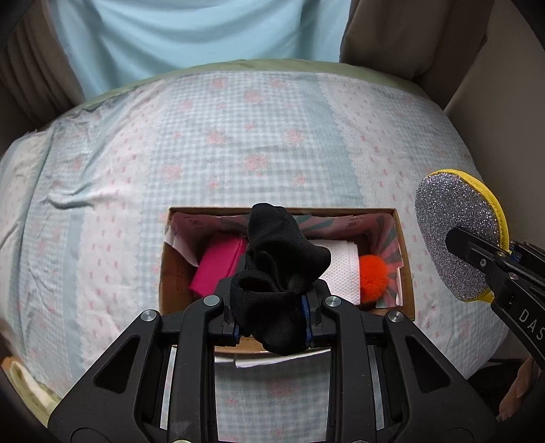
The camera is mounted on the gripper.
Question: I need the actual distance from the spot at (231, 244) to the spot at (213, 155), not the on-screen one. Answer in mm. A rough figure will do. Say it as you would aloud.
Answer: two hundred fourteen millimetres

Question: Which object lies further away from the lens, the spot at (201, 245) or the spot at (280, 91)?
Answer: the spot at (280, 91)

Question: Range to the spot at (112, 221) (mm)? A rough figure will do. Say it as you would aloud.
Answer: three hundred thirty-nine millimetres

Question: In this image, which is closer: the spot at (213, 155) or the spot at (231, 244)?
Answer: the spot at (231, 244)

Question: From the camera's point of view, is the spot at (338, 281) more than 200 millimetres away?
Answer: yes

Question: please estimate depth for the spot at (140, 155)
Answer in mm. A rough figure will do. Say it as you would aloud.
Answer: four hundred three millimetres

